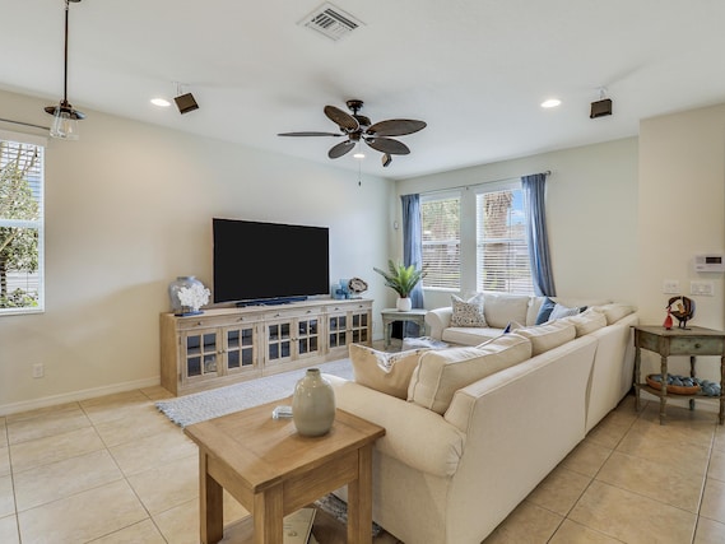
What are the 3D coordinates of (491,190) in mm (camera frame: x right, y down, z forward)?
(1814, -1151, 5382)

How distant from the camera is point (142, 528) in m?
1.91

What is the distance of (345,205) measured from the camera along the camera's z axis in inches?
229

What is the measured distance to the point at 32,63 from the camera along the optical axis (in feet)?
9.00

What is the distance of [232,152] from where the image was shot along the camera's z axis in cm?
457

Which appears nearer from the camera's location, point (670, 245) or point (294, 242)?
point (670, 245)

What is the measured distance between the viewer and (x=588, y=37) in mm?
2337

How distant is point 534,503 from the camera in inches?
81.8

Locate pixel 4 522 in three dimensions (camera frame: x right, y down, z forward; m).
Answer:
(-1.81, 1.27, 1.95)

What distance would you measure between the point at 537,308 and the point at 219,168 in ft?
13.6

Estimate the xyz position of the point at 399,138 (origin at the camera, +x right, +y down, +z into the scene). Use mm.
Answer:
(416, -1508, 4306)

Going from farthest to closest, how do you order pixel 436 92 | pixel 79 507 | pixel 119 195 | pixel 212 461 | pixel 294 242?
pixel 294 242, pixel 119 195, pixel 436 92, pixel 79 507, pixel 212 461

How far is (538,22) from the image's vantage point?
7.19 feet

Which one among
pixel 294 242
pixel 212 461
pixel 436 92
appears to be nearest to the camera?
pixel 212 461

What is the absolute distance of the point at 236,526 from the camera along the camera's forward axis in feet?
5.73

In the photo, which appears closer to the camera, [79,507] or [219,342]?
[79,507]

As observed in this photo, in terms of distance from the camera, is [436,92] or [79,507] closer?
[79,507]

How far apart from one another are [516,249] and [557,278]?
26.9 inches

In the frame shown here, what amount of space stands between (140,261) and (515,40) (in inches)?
150

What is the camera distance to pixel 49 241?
342 centimetres

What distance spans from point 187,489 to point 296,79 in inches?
113

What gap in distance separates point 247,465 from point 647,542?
1.89 m

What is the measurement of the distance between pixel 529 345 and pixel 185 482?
220cm
